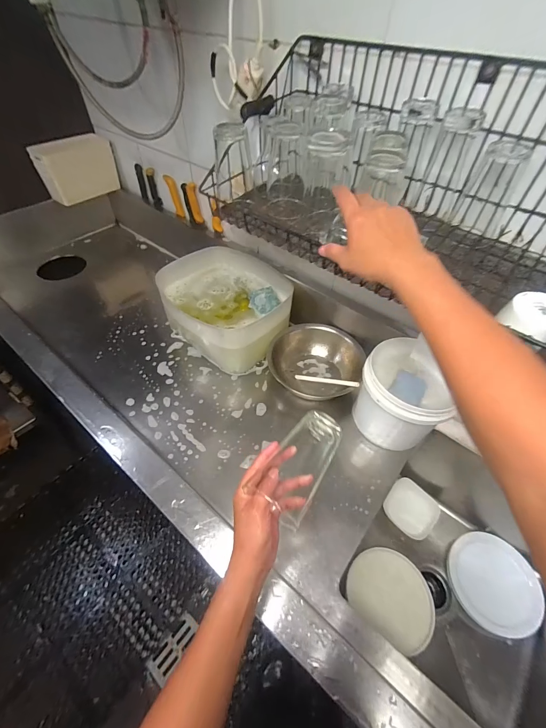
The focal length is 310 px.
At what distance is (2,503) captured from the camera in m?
1.51

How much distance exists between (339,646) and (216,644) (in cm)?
30.9

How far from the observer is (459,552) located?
2.904 feet

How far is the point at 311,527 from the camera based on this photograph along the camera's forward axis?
0.69m

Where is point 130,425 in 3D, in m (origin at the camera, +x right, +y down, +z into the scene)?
(-0.367, 0.158, 0.801)

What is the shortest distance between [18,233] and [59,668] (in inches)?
66.19

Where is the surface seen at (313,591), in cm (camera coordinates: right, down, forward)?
(7.8, 43.9, 60.1)

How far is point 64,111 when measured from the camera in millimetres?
1482

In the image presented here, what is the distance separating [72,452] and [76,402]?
1.05m

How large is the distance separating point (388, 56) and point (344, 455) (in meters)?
0.86

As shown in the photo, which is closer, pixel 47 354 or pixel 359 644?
pixel 359 644

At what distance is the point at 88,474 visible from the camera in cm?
160.8

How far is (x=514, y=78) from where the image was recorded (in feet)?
1.56

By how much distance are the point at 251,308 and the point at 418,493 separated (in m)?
0.80

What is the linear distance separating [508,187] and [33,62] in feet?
6.41

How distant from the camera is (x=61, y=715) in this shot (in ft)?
3.59

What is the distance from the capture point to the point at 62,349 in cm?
95.9

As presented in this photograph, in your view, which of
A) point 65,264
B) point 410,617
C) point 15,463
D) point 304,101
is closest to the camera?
point 304,101

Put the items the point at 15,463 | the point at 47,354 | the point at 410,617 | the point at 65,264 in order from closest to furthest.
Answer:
1. the point at 410,617
2. the point at 47,354
3. the point at 65,264
4. the point at 15,463

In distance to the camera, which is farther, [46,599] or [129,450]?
[46,599]

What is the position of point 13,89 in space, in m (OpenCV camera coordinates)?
(-1.095, -1.156, 1.314)

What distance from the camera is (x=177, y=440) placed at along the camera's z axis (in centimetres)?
79.5

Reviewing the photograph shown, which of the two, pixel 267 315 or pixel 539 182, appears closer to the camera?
pixel 539 182
